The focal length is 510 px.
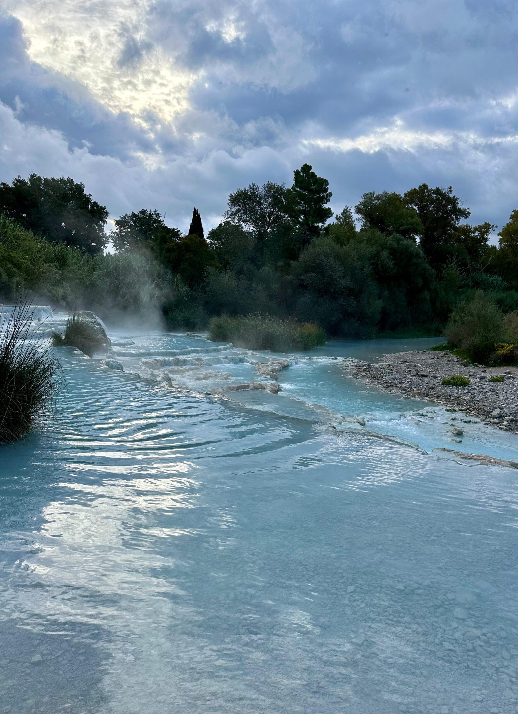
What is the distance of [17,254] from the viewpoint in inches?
720

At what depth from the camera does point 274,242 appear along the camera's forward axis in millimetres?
33969

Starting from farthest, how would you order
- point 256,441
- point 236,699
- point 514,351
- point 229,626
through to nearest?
1. point 514,351
2. point 256,441
3. point 229,626
4. point 236,699

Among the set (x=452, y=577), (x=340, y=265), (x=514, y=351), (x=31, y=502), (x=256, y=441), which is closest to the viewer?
(x=452, y=577)

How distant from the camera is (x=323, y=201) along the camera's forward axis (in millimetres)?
35562

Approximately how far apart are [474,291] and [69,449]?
34.7 meters

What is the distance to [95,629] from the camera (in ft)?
6.81

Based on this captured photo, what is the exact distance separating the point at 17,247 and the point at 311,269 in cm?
1427

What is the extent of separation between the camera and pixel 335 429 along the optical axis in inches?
231

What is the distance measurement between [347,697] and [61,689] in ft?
3.30

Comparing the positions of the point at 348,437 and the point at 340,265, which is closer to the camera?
the point at 348,437

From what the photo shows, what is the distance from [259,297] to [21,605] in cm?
2514

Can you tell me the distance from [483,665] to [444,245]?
41962mm

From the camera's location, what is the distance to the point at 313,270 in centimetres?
2716

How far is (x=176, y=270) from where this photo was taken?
30172 mm

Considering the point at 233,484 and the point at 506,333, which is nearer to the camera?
the point at 233,484

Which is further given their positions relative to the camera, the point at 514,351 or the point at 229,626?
the point at 514,351

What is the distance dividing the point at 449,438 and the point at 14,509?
5.36m

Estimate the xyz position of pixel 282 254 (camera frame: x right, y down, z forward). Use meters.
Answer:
(1.55, -6.65, 33.03)

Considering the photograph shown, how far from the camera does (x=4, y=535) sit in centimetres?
281

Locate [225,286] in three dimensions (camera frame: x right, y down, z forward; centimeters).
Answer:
(-175, -375, 2683)

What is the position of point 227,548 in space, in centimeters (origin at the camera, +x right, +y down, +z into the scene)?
(-17, 106, 281)

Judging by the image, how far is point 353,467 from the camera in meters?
4.48
